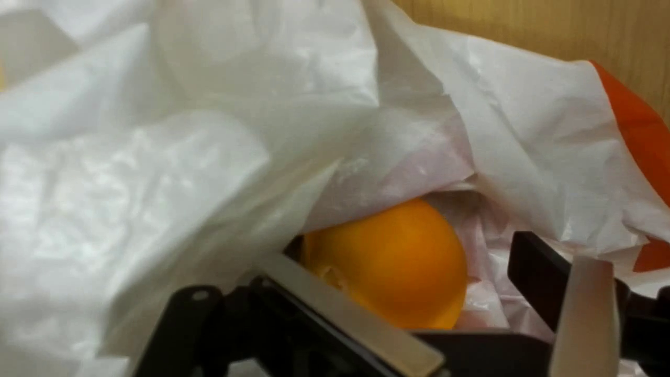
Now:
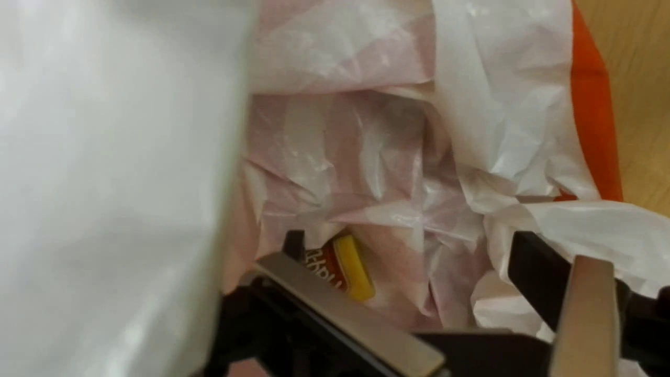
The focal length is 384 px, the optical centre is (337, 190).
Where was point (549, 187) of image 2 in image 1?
[634, 237]
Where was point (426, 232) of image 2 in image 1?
[504, 300]
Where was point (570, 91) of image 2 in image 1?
[624, 142]
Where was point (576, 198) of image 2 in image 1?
[666, 243]
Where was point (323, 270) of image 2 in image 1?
hidden
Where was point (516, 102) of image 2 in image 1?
[567, 167]
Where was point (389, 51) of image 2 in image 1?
[423, 156]
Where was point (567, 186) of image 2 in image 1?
[653, 232]
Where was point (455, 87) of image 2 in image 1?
[497, 173]
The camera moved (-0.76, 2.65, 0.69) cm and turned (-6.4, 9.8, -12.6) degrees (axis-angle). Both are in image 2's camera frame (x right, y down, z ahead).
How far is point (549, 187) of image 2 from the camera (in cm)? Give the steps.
In image 1: (634, 237)
Lens distortion: small
Corrected for the turn = (634, 237) rotated by (6.4, -9.8, 12.6) degrees = (527, 241)
Disparity in y = 241 − 187 = 54 px
Pixels from centre = 241 − 190 = 51 px
Depth = (focal length × move down − pixels from centre × move ahead) ÷ disparity = (384 × 2.65 − 51 × 0.69) ÷ 54 = (1017.6 − 35.19) ÷ 54 = 982.41 ÷ 54 = 18.2 cm
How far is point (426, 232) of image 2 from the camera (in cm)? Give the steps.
In image 1: (504, 300)
Lens distortion: small
Corrected for the turn = (504, 300) rotated by (6.4, -9.8, 12.6) degrees = (407, 275)
Disparity in y = 275 − 232 = 43 px
Pixels from centre = 275 − 190 = 85 px
Depth = (focal length × move down − pixels from centre × move ahead) ÷ disparity = (384 × 2.65 − 85 × 0.69) ÷ 43 = (1017.6 − 58.65) ÷ 43 = 958.95 ÷ 43 = 22.3 cm
